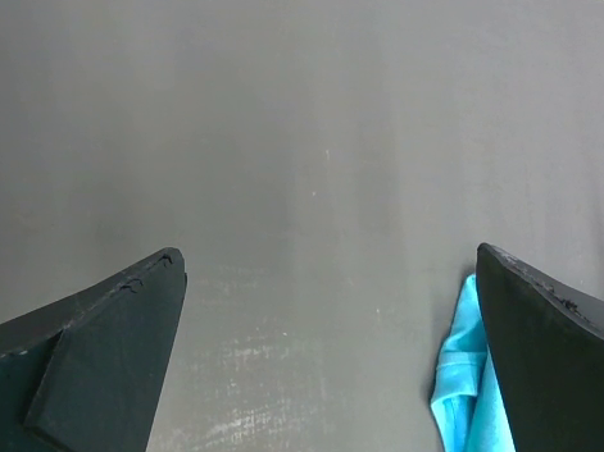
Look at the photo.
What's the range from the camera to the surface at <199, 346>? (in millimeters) 226
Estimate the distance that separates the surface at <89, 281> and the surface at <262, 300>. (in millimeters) 77
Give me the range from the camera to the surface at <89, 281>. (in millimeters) 206
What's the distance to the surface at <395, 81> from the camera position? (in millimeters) 299
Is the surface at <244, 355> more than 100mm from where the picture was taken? Yes.
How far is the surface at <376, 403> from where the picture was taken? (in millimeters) 270
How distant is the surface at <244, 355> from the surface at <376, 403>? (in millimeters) 82
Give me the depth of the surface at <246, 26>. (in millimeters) 252
